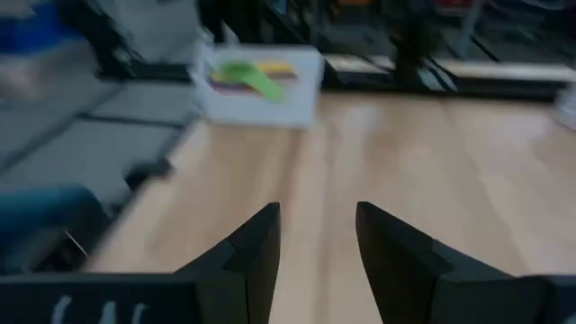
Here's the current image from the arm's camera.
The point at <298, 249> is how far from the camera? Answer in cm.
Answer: roughly 28.3 centimeters
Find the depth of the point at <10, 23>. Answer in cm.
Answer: roughly 249.0 centimeters
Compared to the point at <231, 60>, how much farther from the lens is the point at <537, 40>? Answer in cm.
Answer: roughly 244.0 centimeters
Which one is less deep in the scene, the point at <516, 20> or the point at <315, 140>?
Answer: the point at <315, 140>
